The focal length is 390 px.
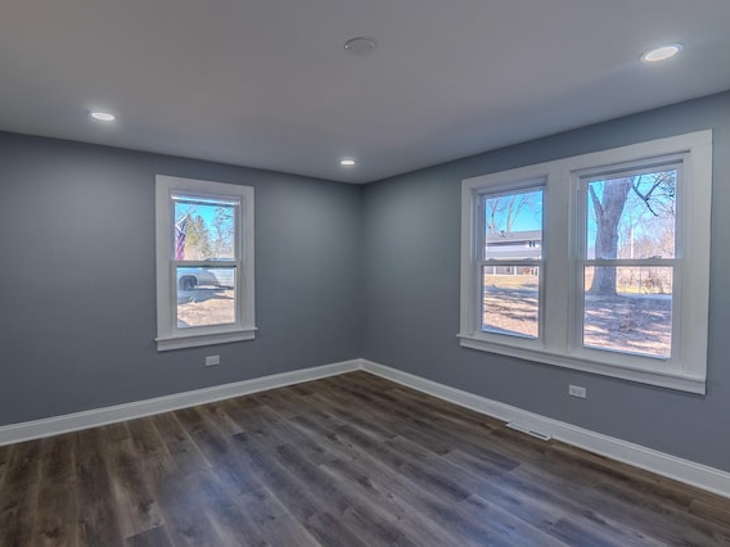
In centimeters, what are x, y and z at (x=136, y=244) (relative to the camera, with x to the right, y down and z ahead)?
(-218, -28, 368)

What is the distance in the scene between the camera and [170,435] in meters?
3.29

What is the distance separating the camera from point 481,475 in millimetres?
2714

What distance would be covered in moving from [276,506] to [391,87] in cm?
267

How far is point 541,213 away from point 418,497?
2.55 metres

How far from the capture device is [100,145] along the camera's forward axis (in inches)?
137

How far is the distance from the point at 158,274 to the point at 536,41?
360 centimetres

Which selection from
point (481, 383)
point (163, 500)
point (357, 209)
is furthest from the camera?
point (357, 209)

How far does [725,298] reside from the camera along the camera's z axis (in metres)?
2.54

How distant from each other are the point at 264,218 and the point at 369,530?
334 centimetres

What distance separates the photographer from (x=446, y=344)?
4256 millimetres

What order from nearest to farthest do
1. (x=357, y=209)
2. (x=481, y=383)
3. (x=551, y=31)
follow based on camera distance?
(x=551, y=31) → (x=481, y=383) → (x=357, y=209)

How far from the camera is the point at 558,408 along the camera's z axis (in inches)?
131

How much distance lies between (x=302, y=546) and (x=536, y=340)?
2542 millimetres

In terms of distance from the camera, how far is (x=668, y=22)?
1.81m

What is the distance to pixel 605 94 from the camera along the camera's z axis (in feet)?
8.38

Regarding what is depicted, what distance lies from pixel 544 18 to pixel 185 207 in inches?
138

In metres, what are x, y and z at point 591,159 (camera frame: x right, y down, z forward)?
(1.76, -0.89, 3.09)

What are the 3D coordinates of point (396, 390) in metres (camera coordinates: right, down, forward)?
(0.36, 1.35, 4.51)

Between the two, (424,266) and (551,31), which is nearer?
(551,31)

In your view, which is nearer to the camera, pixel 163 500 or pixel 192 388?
pixel 163 500

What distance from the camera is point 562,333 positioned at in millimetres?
3304

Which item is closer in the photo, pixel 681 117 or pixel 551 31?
pixel 551 31
